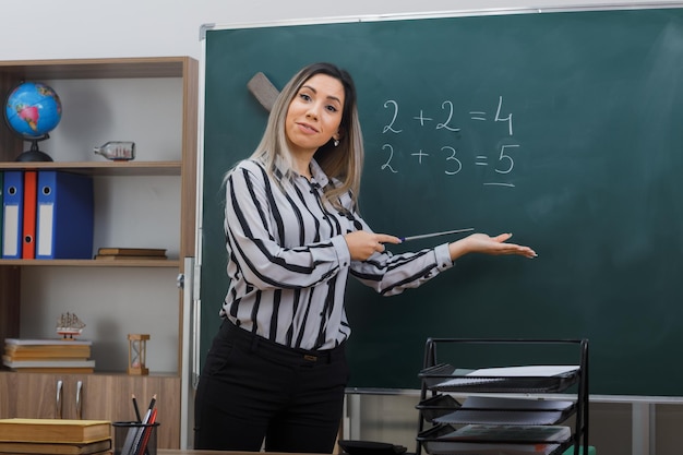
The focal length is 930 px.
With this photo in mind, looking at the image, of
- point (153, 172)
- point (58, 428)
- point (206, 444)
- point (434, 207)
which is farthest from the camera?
point (153, 172)

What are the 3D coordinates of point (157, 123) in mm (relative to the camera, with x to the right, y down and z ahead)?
(-721, -406, 3662)

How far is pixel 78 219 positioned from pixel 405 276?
58.4 inches

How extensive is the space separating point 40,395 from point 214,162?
1128 mm

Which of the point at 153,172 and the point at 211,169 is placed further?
the point at 153,172

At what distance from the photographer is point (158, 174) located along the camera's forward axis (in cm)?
360

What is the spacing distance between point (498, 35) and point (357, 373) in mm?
1110

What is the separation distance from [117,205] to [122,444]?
2174mm

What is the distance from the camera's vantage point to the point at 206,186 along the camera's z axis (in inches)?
117

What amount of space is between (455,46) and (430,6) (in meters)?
0.67

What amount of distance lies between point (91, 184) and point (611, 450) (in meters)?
2.18

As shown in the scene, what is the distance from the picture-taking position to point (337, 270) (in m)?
2.38

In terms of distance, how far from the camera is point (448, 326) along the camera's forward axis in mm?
2787

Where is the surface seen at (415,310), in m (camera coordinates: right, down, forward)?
(0.22, 0.25, 2.82)

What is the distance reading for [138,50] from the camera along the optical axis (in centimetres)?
367

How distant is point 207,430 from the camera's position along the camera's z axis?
7.89ft

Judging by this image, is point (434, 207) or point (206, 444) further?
point (434, 207)

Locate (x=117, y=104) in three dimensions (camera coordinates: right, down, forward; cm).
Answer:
(-89, -49, 370)

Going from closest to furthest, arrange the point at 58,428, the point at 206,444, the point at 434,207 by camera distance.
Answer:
the point at 58,428, the point at 206,444, the point at 434,207

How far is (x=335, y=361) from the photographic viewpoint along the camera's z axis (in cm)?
247

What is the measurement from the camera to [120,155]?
3426 millimetres

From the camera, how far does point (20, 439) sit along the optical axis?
1617mm

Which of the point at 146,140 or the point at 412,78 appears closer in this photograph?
the point at 412,78
